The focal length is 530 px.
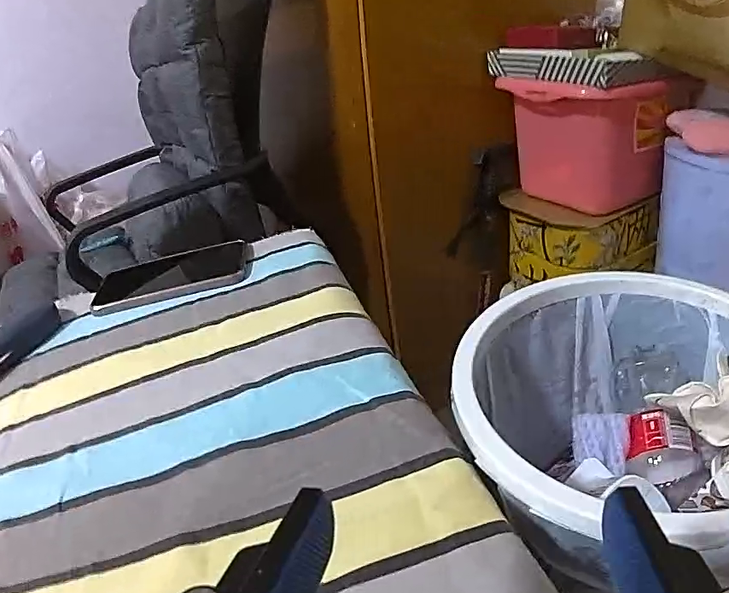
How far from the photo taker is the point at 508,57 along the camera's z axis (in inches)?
27.80

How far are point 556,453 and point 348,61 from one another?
1.859 feet

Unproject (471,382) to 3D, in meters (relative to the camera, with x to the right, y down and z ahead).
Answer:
(0.059, 0.047, 0.283)

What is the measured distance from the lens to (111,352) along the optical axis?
39.2cm

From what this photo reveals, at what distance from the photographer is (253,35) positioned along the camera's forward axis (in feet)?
2.00

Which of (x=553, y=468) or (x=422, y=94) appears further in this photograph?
(x=422, y=94)

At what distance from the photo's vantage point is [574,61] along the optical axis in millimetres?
606

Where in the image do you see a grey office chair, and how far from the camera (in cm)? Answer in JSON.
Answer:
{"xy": [192, 114], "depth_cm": 59.9}

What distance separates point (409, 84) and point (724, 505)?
0.66 meters

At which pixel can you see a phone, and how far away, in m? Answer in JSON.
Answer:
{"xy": [171, 277], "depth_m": 0.480}

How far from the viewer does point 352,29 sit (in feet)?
2.13

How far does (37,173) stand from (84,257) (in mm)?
461

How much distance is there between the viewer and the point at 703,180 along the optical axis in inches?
23.39

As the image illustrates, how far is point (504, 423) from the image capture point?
0.35 metres

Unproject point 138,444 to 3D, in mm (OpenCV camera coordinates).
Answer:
(-140, 83, 289)

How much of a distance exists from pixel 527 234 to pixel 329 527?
759 mm

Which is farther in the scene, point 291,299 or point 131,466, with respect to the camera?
point 291,299

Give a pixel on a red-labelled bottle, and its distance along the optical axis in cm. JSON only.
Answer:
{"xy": [653, 435], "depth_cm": 29.1}

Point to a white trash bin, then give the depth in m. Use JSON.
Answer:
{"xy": [474, 388], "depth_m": 0.279}

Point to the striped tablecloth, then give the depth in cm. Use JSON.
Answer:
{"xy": [132, 456], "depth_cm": 28.1}

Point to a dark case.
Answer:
[0, 358]

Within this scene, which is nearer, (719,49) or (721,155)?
(719,49)

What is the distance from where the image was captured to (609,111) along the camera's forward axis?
2.073ft
